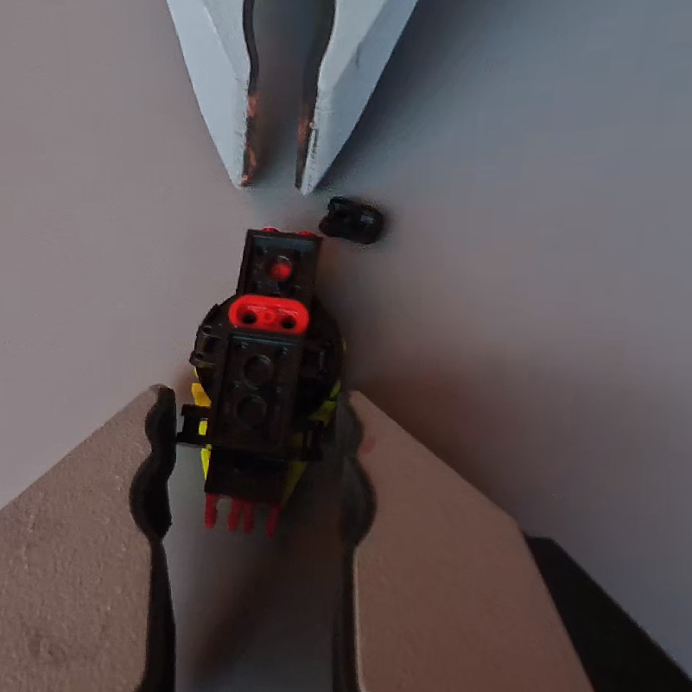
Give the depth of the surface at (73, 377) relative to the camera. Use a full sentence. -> The camera depth at the surface at (73, 377) is 6.1in.
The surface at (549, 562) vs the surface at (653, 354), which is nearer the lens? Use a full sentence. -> Weighing the surface at (549, 562) against the surface at (653, 354) for camera distance, the nearer is the surface at (549, 562).
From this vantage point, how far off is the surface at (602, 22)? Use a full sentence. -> The surface at (602, 22) lies at roughly 7.9in from the camera.
